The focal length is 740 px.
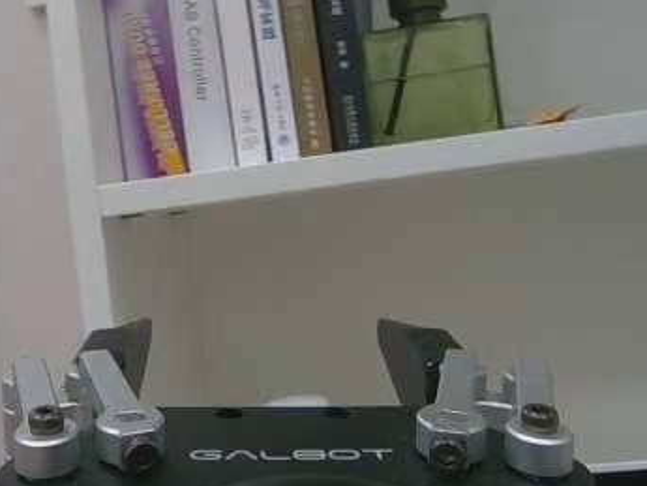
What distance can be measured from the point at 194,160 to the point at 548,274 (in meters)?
0.33

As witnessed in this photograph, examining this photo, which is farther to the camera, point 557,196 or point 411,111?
point 557,196

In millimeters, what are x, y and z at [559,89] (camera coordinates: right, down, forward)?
(195, -129, 638)

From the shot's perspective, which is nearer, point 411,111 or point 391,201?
point 411,111

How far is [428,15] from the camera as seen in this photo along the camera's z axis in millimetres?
518

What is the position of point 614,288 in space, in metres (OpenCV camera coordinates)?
(0.236, 0.035, 0.649)

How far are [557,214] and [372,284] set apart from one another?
0.16 m

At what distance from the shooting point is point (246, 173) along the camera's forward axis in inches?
16.55

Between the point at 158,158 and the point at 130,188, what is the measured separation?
0.06 m

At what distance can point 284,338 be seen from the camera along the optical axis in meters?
0.65

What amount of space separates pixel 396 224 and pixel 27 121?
1.139 feet

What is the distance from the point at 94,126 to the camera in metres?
0.42

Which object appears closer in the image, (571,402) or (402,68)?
(402,68)

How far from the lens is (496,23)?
635 mm

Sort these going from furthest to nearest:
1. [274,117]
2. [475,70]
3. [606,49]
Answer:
[606,49] > [475,70] > [274,117]

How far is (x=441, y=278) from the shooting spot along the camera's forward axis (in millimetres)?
650

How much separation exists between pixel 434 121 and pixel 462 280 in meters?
0.18

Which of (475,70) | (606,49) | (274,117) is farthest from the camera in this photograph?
(606,49)

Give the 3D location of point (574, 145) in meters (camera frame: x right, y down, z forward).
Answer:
(0.131, -0.052, 0.407)

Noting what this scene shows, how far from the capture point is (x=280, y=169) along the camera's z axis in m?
0.42

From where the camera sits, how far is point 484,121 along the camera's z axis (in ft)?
1.69

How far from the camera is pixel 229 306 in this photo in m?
0.65

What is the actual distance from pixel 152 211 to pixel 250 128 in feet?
0.27
